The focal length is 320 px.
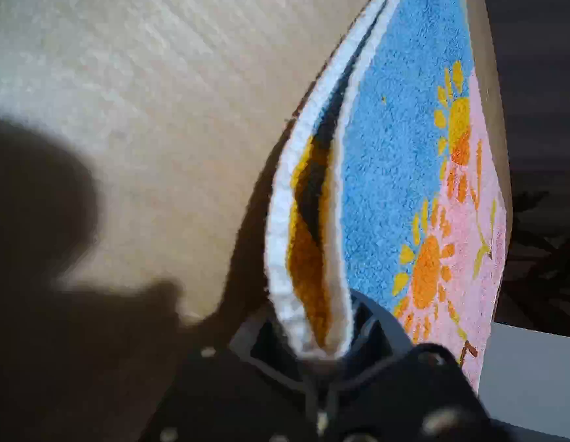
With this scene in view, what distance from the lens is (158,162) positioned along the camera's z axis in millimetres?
77

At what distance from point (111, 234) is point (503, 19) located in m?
1.003

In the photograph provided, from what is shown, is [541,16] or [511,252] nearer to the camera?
[541,16]

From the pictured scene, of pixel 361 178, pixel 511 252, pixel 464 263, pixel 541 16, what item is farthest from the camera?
pixel 511 252

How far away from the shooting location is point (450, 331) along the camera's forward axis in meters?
0.235

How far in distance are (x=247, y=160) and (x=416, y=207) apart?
0.104 metres

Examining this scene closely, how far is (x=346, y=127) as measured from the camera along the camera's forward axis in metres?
0.109

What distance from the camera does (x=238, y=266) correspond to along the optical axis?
0.098 m

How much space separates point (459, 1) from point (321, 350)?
228mm

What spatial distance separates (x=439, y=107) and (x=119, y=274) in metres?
0.176

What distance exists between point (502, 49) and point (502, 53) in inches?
0.45

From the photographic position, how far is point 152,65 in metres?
0.073

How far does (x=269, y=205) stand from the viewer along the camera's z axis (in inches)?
3.79

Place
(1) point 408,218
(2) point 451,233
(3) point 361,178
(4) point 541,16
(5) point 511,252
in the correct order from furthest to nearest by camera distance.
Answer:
(5) point 511,252 > (4) point 541,16 > (2) point 451,233 > (1) point 408,218 > (3) point 361,178

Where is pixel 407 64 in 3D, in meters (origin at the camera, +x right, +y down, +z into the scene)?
(0.057, -0.074, 0.139)

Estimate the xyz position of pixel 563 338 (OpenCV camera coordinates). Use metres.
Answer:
(0.581, 0.259, 0.553)

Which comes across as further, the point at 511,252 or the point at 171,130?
the point at 511,252

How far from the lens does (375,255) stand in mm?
132

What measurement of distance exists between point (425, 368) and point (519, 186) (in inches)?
51.13

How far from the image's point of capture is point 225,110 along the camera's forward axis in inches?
3.47

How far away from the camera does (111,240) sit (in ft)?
0.235

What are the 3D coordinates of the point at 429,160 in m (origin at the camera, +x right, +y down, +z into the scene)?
(0.080, -0.034, 0.167)

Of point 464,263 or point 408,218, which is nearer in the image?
point 408,218
